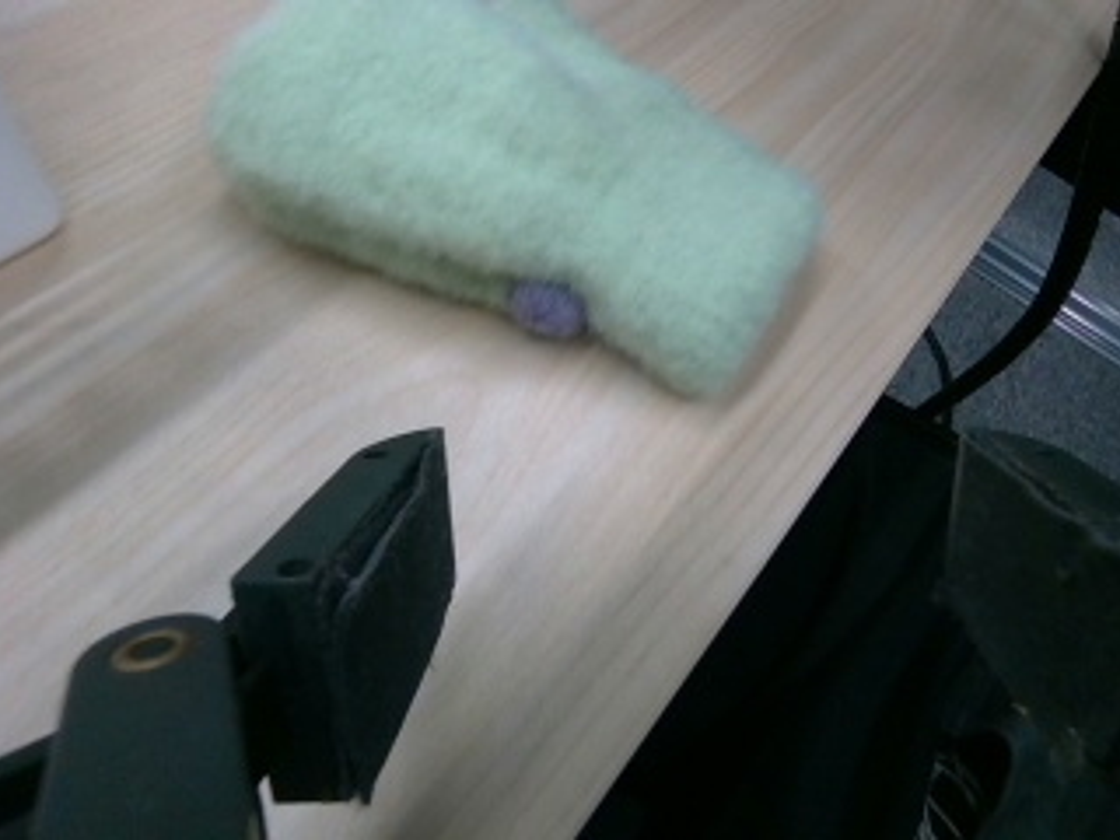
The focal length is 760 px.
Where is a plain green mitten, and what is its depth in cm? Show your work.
Pixel: (446, 141)
Edge pixels: (235, 46), (795, 266)
Apparent span = √((795 − 235)² + (266 − 46)²) = 602 px
Actual span ≈ 11.0 cm
Distance = focal length × actual span ÷ apparent span = 760 × 11.0 ÷ 602 = 13.9 cm
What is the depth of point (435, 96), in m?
0.14
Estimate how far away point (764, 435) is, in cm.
15.1
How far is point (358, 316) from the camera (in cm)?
14.3
